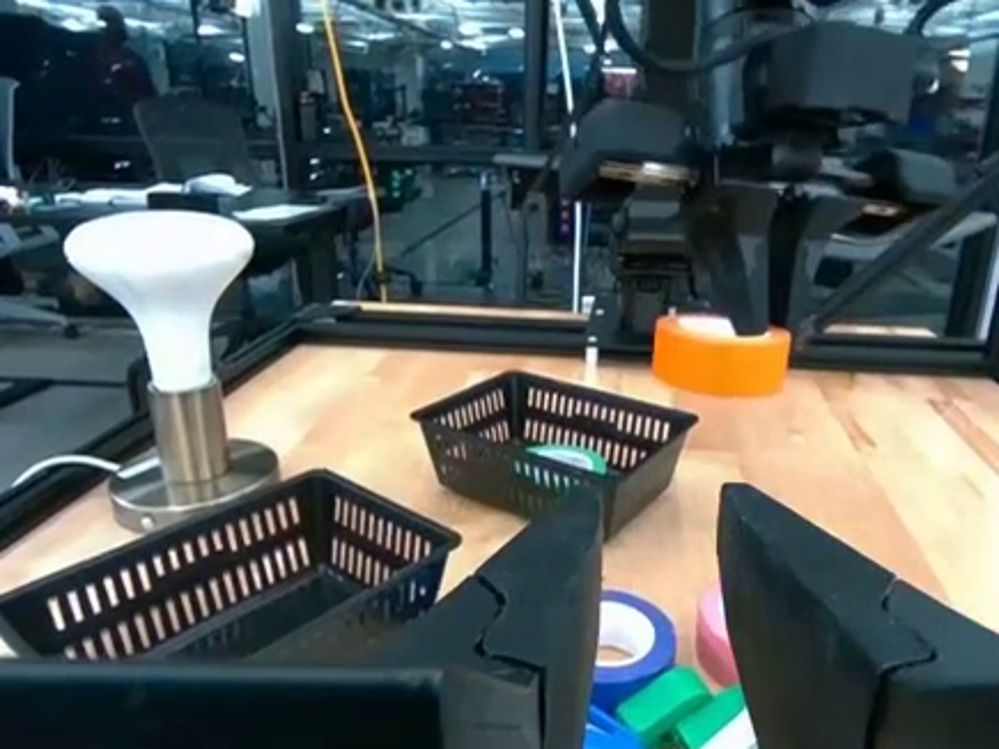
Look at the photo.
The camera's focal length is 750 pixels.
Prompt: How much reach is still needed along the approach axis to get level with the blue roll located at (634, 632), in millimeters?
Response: Roughly 190 mm.

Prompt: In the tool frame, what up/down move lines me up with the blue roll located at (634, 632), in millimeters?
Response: The gripper should go 169 mm down.

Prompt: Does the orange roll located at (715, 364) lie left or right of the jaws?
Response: It's right for the orange roll located at (715, 364).

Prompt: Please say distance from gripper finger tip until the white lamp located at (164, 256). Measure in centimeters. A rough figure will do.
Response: Roughly 39 cm.

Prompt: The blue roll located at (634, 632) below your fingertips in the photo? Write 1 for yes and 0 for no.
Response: 1.

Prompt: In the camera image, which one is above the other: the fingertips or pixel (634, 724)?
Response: The fingertips appear above pixel (634, 724) in the camera image.

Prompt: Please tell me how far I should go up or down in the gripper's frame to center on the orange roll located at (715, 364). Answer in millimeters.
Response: Move 44 mm down.

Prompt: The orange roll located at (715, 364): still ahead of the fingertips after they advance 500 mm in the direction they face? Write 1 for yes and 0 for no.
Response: 0

